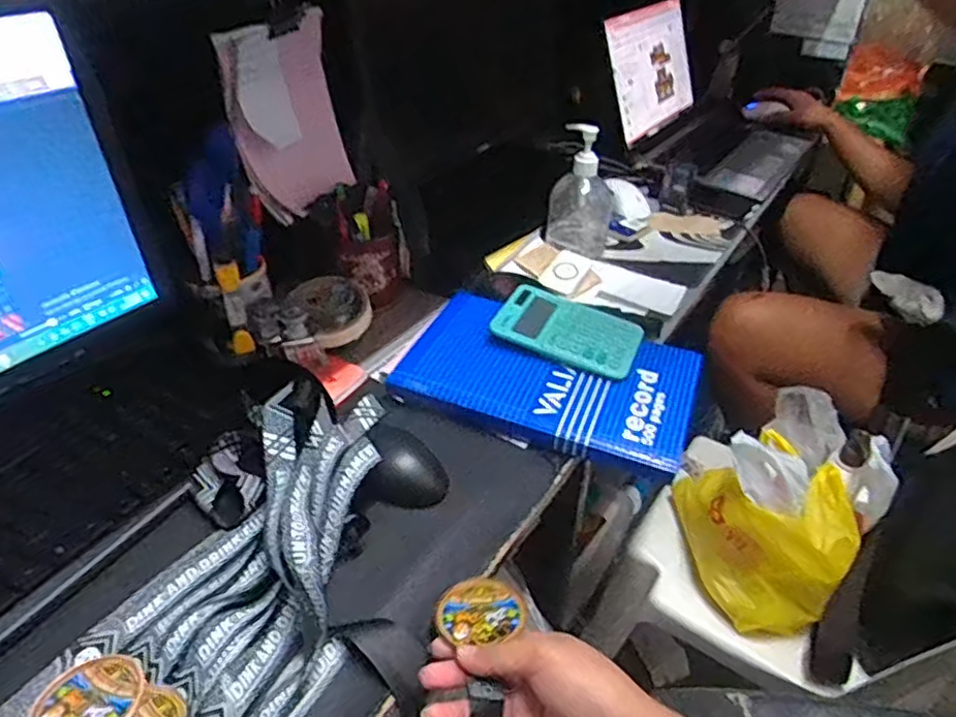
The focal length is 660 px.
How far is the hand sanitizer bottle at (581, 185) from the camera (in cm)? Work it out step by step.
Opposite edges: (597, 126), (571, 251)
True size ≈ 17.2 cm
Size in the image = √((597 − 571)² + (251 − 126)²) = 128 px
Distance from the camera = focal length × true size ÷ size in the image = 660 × 17.2 ÷ 128 = 88.7 cm
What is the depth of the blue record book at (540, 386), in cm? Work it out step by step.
Opposite edges: (401, 360), (690, 433)
True size ≈ 30.2 cm
Size in the image = √((690 − 401)² + (433 − 360)²) = 298 px
Distance from the camera = focal length × true size ÷ size in the image = 660 × 30.2 ÷ 298 = 66.9 cm
